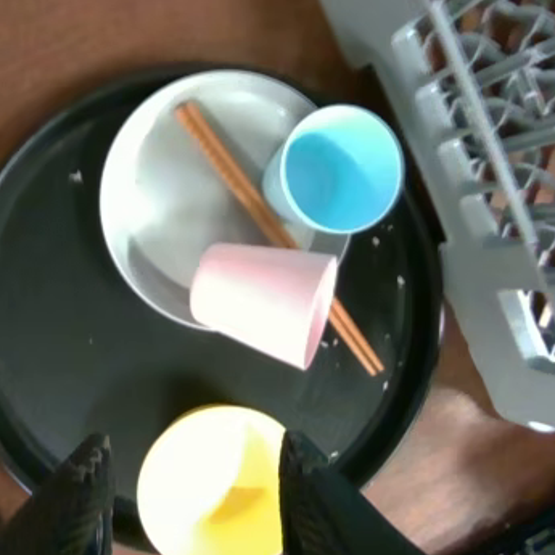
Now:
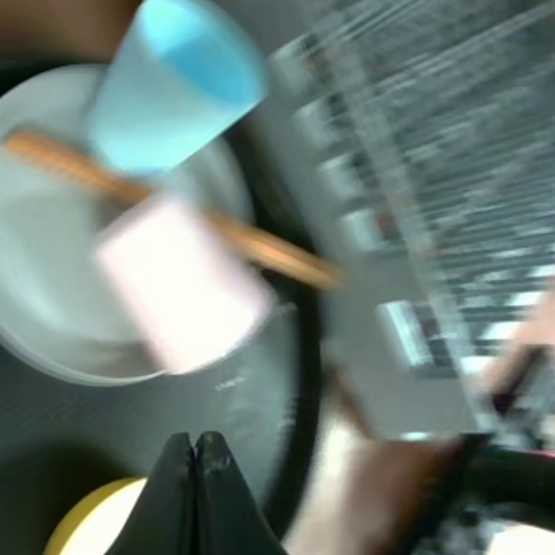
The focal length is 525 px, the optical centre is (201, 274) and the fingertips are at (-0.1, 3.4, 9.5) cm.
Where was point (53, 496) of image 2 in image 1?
[172, 401]
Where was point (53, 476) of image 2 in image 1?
[173, 388]
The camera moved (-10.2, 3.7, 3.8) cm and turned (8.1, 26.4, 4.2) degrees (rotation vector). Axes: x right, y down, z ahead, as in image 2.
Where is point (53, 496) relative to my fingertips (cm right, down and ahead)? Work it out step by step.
In image 1: (172, 401)
Lens distortion: small
With the camera's turn undone = (172, 401) rotated by (-8.1, -26.4, -4.2) degrees = (-90, 522)
Parallax in x = -90 - 53 = -143 px
Pixels from centre = -90 - 201 = -291 px
Depth = (focal length * move right - pixels from centre * move ahead) / parallax = (525 * (-10.2) - (-291) * 3.8) / (-143) = (-5355 - (-1105.8)) / (-143) = -4249.2 / (-143) = 29.7 cm
Right of the camera = (x - centre x) * depth / focal length = (53 - 201) * 29.7 / 525 = -8.4 cm
Down from the camera = (y - centre y) * depth / focal length = (496 - 274) * 29.7 / 525 = 12.6 cm
From the fingertips = (right, down, depth) - fingertips = (-8.4, 12.6, 29.7) - (-0.1, 3.4, 9.5) = (-8.3, 9.2, 20.2) cm
Between the fingers? no
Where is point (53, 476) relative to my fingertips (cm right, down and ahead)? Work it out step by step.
In image 1: (173, 388)
Lens distortion: small
With the camera's turn undone = (173, 388) rotated by (-8.1, -26.4, -4.2) degrees = (-90, 506)
Parallax in x = -90 - 53 = -143 px
Pixels from centre = -90 - 201 = -291 px
Depth = (focal length * move right - pixels from centre * move ahead) / parallax = (525 * (-10.2) - (-291) * 3.8) / (-143) = (-5355 - (-1105.8)) / (-143) = -4249.2 / (-143) = 29.7 cm
Right of the camera = (x - centre x) * depth / focal length = (53 - 201) * 29.7 / 525 = -8.4 cm
Down from the camera = (y - centre y) * depth / focal length = (476 - 274) * 29.7 / 525 = 11.4 cm
From the fingertips = (right, down, depth) - fingertips = (-8.4, 11.4, 29.7) - (-0.1, 3.4, 9.5) = (-8.3, 8.0, 20.2) cm
Between the fingers? no
